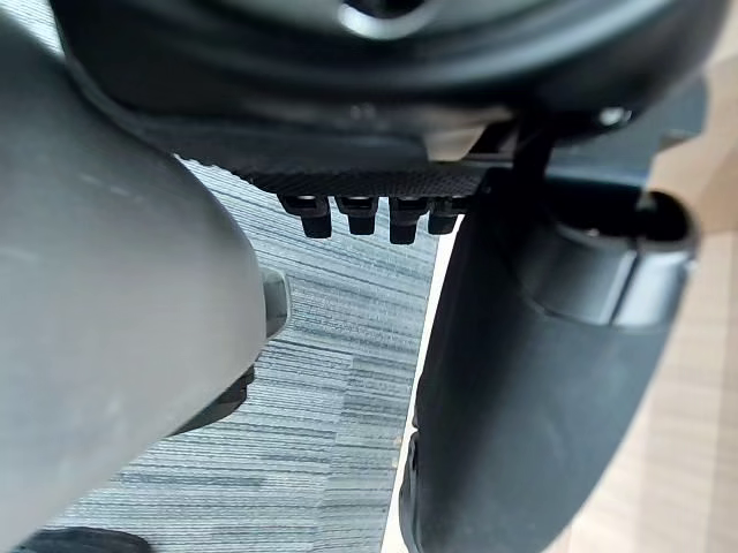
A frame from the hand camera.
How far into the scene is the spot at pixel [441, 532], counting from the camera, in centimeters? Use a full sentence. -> From the lens, the spot at pixel [441, 532] is about 6 centimeters away.
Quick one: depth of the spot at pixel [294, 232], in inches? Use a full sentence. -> The spot at pixel [294, 232] lies at roughly 21 inches from the camera.
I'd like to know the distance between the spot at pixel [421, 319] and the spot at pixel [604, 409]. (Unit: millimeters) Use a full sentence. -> The actual distance between the spot at pixel [421, 319] and the spot at pixel [604, 409] is close to 569 millimeters.
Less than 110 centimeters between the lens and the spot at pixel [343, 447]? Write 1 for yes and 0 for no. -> 1
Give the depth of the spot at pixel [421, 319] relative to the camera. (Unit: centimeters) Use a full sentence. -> The depth of the spot at pixel [421, 319] is 62 centimeters.
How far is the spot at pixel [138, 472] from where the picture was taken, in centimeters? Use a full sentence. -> The estimated depth of the spot at pixel [138, 472] from the camera is 43 centimeters.
